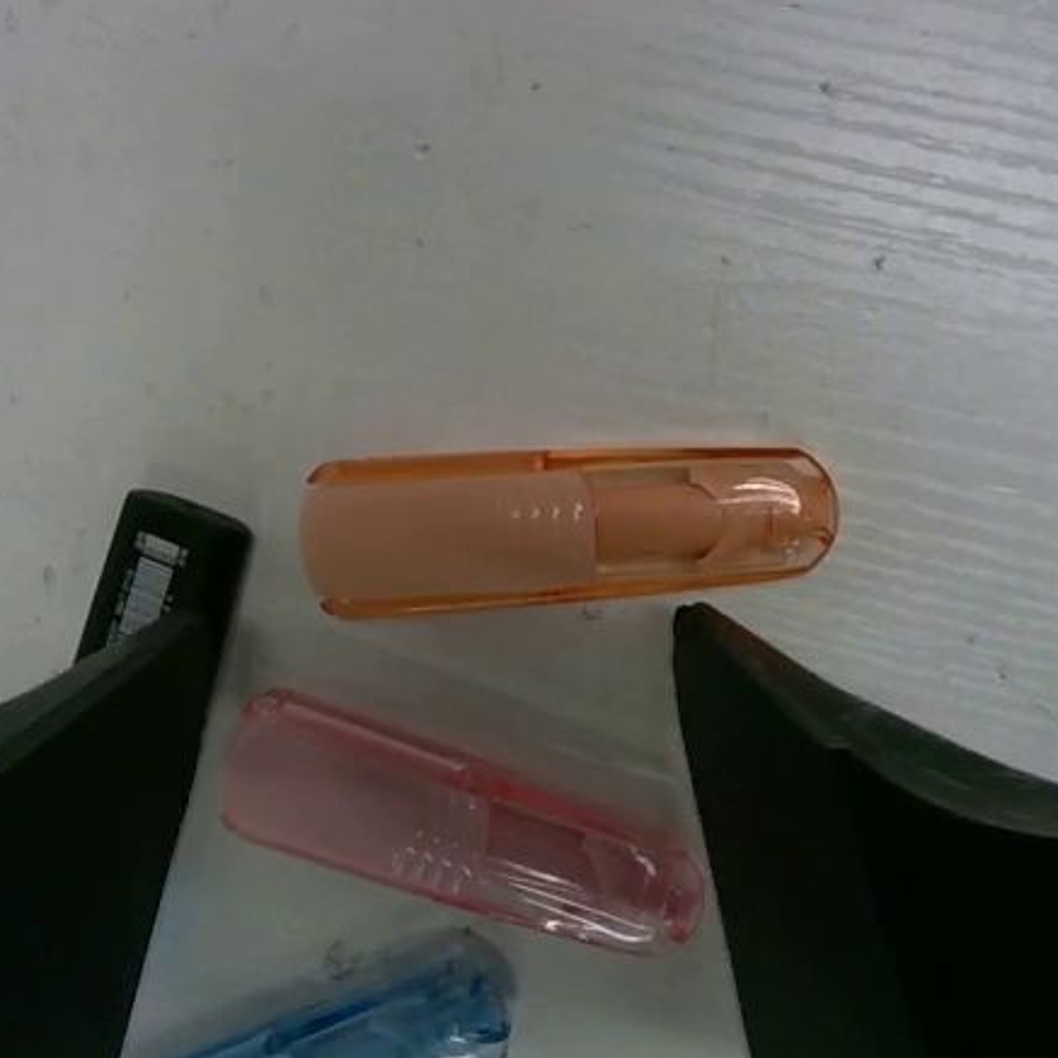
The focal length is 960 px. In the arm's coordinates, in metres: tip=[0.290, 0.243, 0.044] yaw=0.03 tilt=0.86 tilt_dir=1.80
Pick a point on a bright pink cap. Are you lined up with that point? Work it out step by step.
Bright pink cap: at (354, 795)
Where the gripper would land, going straight down: (458, 618)
Error right in the picture ≈ -0.018 m
Error up in the picture ≈ -0.029 m
Picture right, in the arm's axes = (cos(yaw), sin(yaw)) = (cos(0.03), sin(0.03)) = (1.000, 0.030)
Picture up, in the arm's axes = (-sin(yaw), cos(yaw)) = (-0.030, 1.000)
Move = error right · picture right + error up · picture up = -0.018 · (1.000, 0.030) + (-0.029) · (-0.030, 1.000) = (-0.017, -0.030) m
Goal = tip + move = (0.290, 0.243) + (-0.017, -0.030) = (0.273, 0.213) m
Distance to move = √((-0.017)² + (-0.030)²) = 0.034 m
Lined up (within 0.02 m)? 0.034 ≥ 0.02, so no
